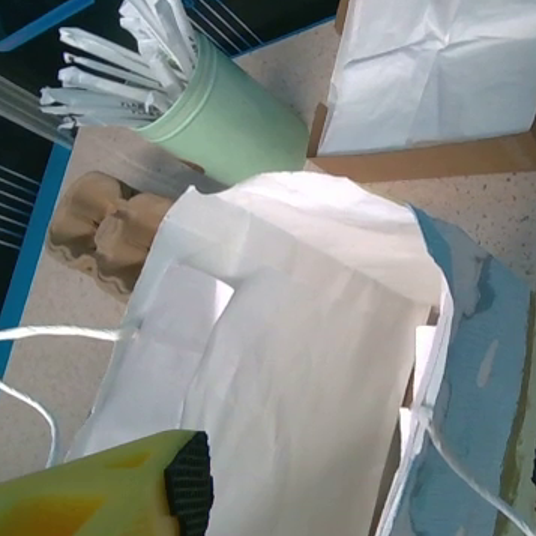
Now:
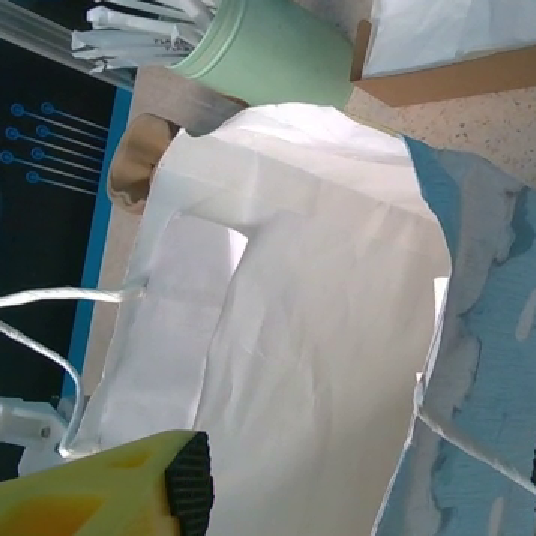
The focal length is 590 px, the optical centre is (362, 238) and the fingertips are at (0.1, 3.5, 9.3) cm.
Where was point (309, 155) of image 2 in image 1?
[297, 218]
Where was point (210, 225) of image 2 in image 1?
[202, 276]
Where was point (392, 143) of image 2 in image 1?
[396, 211]
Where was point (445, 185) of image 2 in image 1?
[441, 246]
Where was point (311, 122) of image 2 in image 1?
[319, 189]
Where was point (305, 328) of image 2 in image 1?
[272, 379]
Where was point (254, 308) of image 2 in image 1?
[230, 356]
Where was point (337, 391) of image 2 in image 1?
[295, 443]
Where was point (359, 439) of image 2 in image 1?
[312, 490]
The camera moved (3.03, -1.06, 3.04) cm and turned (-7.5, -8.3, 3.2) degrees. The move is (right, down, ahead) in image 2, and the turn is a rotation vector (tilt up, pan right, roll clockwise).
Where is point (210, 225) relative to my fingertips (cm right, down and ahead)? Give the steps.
Match in image 1: (202, 276)
Lens distortion: small
Without the rotation = (202, 276) rotated by (7.5, 8.3, -3.2) degrees = (291, 205)
Shift in x = 291 − 210 = 81 px
Pixels from centre = 291 − 362 = -71 px
Depth = (focal length × move right − pixels from centre × move ahead) ÷ shift = (590 × 3.03 − (-71) × 3.04) ÷ 81 = (1787.7 − (-215.84)) ÷ 81 = 2003.54 ÷ 81 = 24.7 cm
Right of the camera = (x − centre x) × depth ÷ focal length = (210 − 362) × 24.7 ÷ 590 = -6.4 cm
Down from the camera = (y − centre y) × depth ÷ focal length = (225 − 238) × 24.7 ÷ 590 = -0.5 cm
From the fingertips = (right, down, depth) − fingertips = (-6.4, -0.5, 24.7) − (0.1, 3.5, 9.3) = (-6.5, -4.0, 15.4) cm
Would the fingertips close on that exact spot? no
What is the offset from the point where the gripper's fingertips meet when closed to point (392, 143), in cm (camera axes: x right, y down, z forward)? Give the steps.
Match in image 1: (396, 211)
Lens distortion: small
Without the rotation = (396, 211) rotated by (7.5, 8.3, -3.2) degrees = (481, 127)
Shift in x = 481 − 392 = 89 px
Pixels from centre = 481 − 362 = 119 px
Depth = (focal length × move right − pixels from centre × move ahead) ÷ shift = (590 × 3.03 − 119 × 3.04) ÷ 89 = (1787.7 − 361.76) ÷ 89 = 1425.94 ÷ 89 = 16.0 cm
Right of the camera = (x − centre x) × depth ÷ focal length = (392 − 362) × 16.0 ÷ 590 = 0.8 cm
Down from the camera = (y − centre y) × depth ÷ focal length = (143 − 238) × 16.0 ÷ 590 = -2.6 cm
From the fingertips = (right, down, depth) − fingertips = (0.8, -2.6, 16.0) − (0.1, 3.5, 9.3) = (0.7, -6.1, 6.7) cm
Would the fingertips close on that exact spot? no
